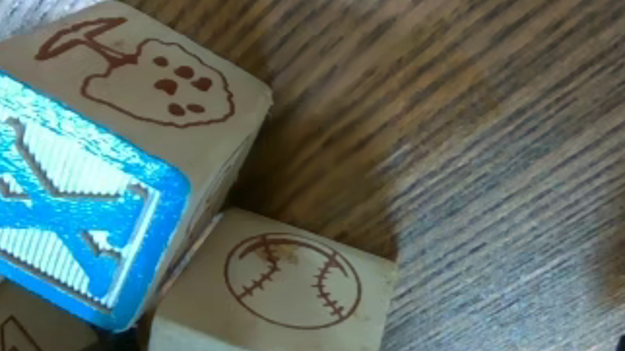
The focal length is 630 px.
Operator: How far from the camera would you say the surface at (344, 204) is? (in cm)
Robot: ~10.5 centimetres.
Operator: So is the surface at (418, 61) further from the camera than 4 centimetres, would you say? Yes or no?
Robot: Yes.
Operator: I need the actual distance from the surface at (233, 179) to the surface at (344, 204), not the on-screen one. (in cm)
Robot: ~1.9 centimetres.
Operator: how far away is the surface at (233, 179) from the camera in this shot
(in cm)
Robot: ~10.5 centimetres.
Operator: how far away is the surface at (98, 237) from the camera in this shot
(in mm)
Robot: ~82 millimetres.
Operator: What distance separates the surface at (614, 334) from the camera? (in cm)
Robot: ~10.4 centimetres.
